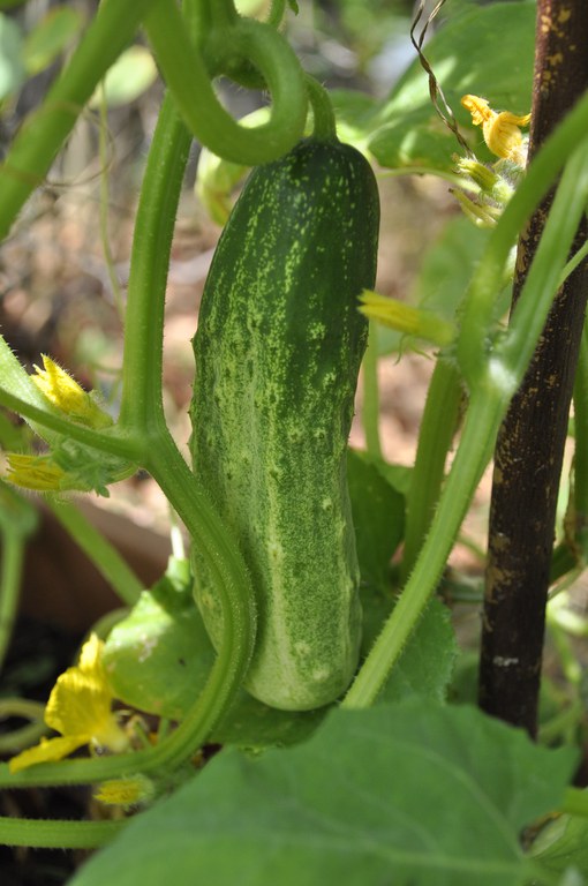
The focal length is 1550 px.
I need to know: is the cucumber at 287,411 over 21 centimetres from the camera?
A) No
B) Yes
B)
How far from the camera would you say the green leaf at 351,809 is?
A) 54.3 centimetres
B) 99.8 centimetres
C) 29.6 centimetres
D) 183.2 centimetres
C)
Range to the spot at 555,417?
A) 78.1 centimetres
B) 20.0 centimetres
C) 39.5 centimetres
C)
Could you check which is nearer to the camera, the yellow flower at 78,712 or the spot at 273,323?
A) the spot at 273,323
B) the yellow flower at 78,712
A)
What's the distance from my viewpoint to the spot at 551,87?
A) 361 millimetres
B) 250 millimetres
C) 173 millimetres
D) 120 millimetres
A)
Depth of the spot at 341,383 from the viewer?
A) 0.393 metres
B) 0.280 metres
A)
